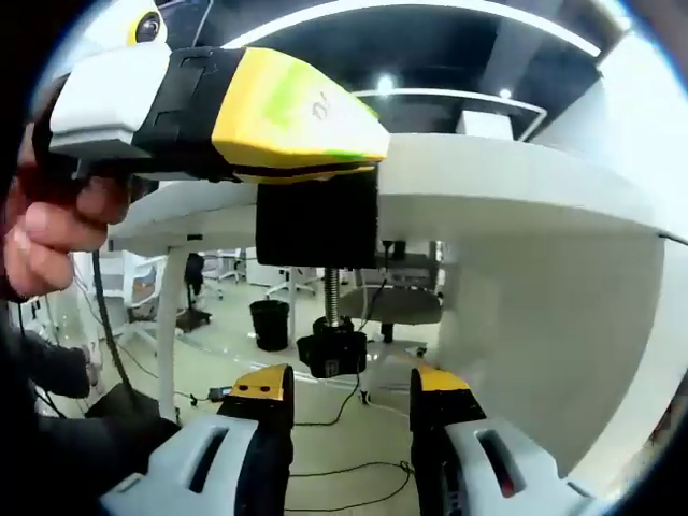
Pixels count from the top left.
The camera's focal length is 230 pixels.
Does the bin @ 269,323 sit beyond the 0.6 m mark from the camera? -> yes
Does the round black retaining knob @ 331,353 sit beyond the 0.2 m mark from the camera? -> no
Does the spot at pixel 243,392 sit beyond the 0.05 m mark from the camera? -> yes
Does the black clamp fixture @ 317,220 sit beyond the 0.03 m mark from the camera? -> yes
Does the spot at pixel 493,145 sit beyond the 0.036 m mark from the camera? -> yes
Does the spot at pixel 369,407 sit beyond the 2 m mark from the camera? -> no
